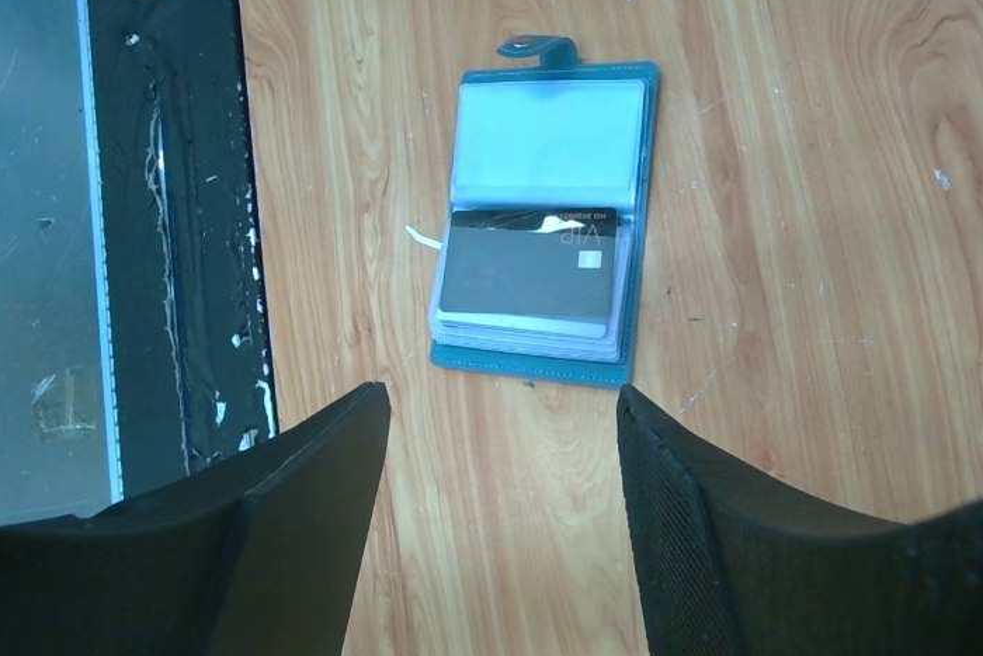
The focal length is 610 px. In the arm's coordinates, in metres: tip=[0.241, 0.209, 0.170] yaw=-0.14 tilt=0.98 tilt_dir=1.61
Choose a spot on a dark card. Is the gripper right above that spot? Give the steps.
Dark card: at (531, 274)
Where the gripper would land: (590, 388)
Offset right in the picture ~ -0.027 m
Offset up in the picture ~ 0.055 m
Picture right, in the arm's axes = (cos(yaw), sin(yaw)) = (cos(-0.14), sin(-0.14)) = (0.990, -0.140)
Picture up, in the arm's axes = (-sin(yaw), cos(yaw)) = (0.140, 0.990)
Move = offset right * picture right + offset up * picture up = -0.027 * (0.990, -0.140) + 0.055 * (0.140, 0.990) = (-0.019, 0.058) m
Goal = tip + move = (0.241, 0.209) + (-0.019, 0.058) = (0.222, 0.267) m
Length of the move = sqrt((-0.019)**2 + 0.058**2) = 0.061 m
Lined up (within 0.02 m)? 0.061 >= 0.02, so no
